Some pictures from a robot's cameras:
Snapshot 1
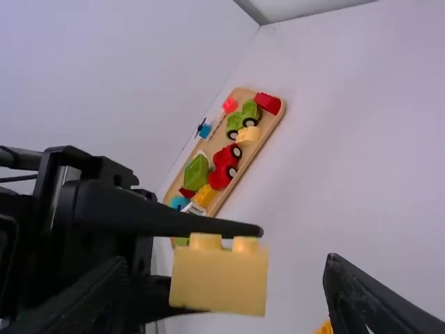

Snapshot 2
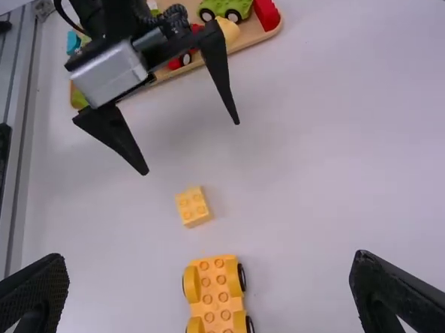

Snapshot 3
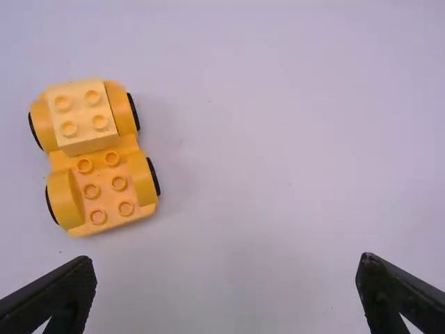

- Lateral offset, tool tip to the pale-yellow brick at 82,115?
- left by 3.1 inches
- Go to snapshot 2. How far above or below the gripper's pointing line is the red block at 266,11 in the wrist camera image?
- up by 3.3 inches
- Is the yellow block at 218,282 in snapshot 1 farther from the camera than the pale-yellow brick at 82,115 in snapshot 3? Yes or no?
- no
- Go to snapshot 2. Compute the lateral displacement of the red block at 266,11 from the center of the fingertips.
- right by 3.5 inches
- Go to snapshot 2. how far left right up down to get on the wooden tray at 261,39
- right by 3.3 inches / up by 1.7 inches
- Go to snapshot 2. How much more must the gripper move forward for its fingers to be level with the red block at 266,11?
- 16.9 inches
